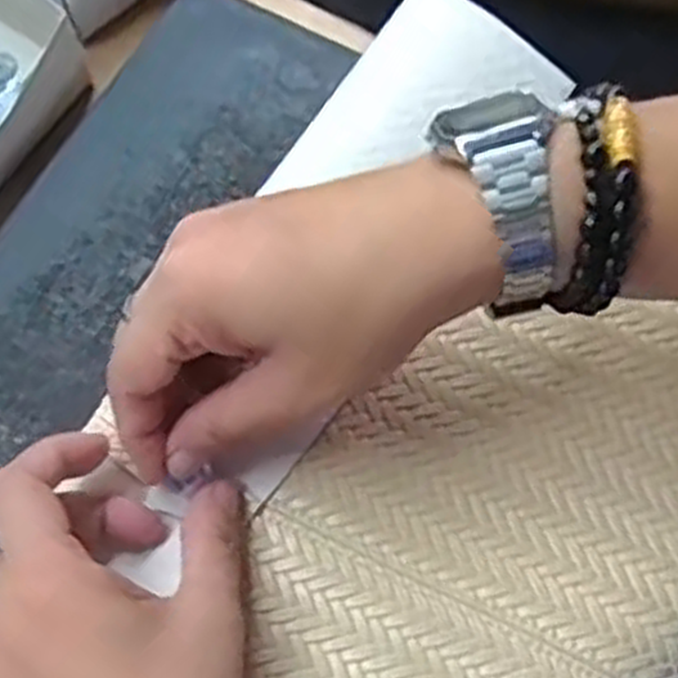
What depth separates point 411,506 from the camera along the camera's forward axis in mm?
340

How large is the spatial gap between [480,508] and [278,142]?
0.17m

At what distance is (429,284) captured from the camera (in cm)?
28.5

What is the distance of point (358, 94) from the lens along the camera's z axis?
1.258ft

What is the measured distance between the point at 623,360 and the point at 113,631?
0.684ft

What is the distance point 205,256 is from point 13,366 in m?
0.12

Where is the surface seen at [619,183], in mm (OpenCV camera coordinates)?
(76, -40, 278)

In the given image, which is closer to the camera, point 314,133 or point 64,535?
point 64,535

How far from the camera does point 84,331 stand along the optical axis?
373mm

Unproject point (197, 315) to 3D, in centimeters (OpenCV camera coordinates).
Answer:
(-4.1, -0.5, 28.8)

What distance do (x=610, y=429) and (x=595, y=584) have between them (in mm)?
59

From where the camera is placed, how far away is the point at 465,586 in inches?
12.73

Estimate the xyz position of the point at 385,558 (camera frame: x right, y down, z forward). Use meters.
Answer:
(0.017, 0.078, 0.331)

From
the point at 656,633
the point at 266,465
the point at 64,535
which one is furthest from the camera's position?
the point at 266,465

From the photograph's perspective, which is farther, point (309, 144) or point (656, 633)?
point (309, 144)

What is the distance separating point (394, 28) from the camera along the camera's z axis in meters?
0.39

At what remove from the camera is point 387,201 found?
28.7 cm

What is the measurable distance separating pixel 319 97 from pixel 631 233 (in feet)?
0.58

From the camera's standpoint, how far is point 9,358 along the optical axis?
369 mm

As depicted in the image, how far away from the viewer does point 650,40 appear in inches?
17.85

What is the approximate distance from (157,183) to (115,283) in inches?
1.81

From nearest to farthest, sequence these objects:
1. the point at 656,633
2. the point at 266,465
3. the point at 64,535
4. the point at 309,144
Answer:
the point at 64,535 → the point at 656,633 → the point at 266,465 → the point at 309,144

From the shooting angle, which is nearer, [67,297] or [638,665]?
[638,665]
